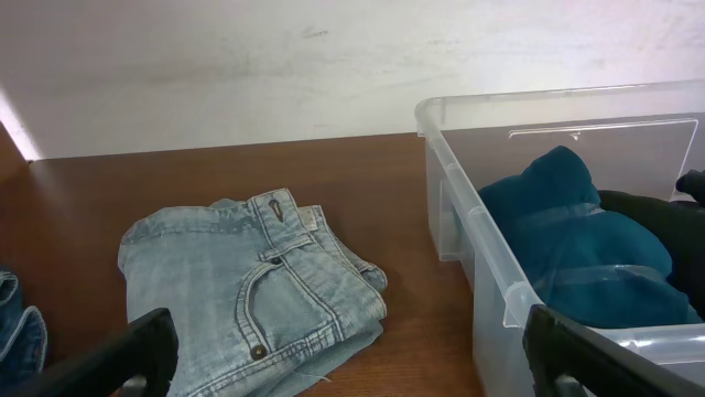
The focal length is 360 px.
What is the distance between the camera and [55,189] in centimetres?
53.2

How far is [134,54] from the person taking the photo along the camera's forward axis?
542 mm

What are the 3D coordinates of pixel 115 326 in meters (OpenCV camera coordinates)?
(-0.209, 0.112, 0.311)

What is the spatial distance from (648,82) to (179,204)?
0.76m

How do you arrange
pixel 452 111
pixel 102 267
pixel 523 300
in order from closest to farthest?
pixel 523 300
pixel 452 111
pixel 102 267

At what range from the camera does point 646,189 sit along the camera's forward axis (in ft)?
1.30

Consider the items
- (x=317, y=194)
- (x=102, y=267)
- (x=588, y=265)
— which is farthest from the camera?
(x=317, y=194)

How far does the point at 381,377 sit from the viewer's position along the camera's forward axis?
0.850 ft

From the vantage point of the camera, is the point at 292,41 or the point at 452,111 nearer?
the point at 452,111

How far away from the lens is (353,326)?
9.58 inches

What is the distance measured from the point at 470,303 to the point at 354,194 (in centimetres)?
21.0

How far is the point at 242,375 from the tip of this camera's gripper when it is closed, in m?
0.15

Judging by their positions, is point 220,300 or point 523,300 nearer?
point 523,300

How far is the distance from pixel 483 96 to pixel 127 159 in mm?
572

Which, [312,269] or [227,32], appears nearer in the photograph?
[312,269]

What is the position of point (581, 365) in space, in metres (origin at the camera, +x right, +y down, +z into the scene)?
(0.047, 0.034, 0.073)

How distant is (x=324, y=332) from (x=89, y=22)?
1.893 ft

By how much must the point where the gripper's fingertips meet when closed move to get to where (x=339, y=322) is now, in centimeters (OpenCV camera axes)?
(-0.8, 4.9, 14.7)

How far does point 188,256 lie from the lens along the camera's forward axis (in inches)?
12.51

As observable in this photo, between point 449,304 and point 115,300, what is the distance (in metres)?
0.31

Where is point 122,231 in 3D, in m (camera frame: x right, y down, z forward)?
(-0.281, 0.038, 0.432)

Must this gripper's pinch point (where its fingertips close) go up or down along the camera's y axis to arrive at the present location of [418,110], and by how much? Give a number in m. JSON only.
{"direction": "up", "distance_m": 0.116}

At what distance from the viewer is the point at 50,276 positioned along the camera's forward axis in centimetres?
37.1

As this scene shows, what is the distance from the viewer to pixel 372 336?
27.7cm

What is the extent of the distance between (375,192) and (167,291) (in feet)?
0.88

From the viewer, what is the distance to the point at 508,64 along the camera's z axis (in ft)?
1.86

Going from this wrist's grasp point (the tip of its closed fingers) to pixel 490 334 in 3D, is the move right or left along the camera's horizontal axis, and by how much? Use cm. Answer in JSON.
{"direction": "right", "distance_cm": 8.5}
